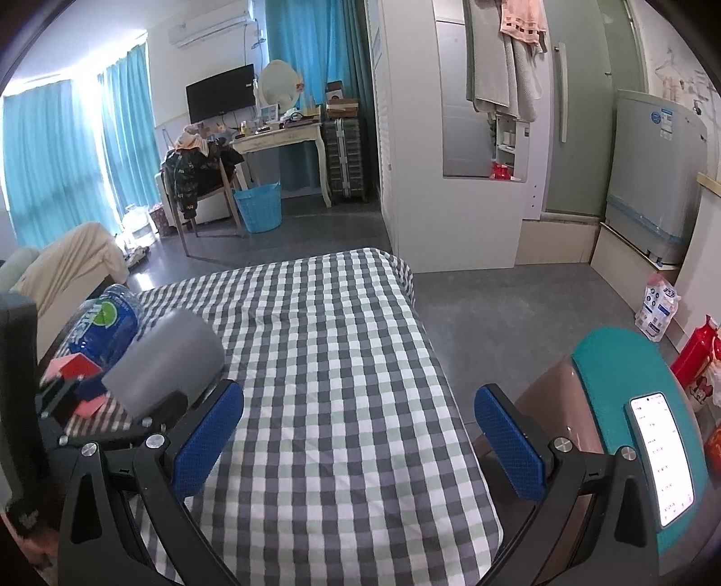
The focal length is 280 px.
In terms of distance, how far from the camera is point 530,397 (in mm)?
303

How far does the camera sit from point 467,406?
73.1 cm

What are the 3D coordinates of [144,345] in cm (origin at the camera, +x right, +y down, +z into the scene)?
(-16.5, 3.3, 16.4)

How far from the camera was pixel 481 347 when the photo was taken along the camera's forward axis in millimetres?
897

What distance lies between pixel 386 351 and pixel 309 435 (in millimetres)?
97

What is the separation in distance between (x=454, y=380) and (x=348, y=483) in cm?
73.4

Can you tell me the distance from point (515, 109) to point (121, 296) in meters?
1.235

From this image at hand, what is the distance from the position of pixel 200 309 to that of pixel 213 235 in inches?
78.98

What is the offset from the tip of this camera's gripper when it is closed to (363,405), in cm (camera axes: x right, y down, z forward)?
(0.1, 3.8, 6.5)

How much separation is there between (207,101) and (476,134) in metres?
2.427

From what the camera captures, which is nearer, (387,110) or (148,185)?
(387,110)

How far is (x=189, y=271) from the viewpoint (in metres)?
1.528

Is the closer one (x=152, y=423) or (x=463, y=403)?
(x=152, y=423)

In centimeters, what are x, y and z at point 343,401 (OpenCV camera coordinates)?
(-1.3, 7.4, 19.8)

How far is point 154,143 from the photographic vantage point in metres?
2.075

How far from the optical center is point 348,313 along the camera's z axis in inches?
11.02

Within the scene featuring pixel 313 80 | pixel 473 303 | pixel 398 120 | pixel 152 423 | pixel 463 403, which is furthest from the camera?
pixel 313 80

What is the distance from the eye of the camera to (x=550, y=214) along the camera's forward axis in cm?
110.0

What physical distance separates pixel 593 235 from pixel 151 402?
1833 mm

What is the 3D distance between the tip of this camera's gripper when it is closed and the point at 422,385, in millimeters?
92

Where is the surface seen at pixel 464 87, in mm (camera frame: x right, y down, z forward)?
(393, -819, 764)

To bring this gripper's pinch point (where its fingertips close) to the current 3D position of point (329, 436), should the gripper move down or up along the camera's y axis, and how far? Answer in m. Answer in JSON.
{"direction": "down", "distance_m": 0.056}

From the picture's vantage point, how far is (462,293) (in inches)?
44.80

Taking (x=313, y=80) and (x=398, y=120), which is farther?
(x=313, y=80)

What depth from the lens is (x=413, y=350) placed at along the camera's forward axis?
0.764ft

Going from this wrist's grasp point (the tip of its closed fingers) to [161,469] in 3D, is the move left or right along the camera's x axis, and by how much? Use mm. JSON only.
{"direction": "left", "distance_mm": 54}

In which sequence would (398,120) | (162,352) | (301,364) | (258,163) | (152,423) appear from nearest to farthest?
(152,423) → (162,352) → (301,364) → (398,120) → (258,163)
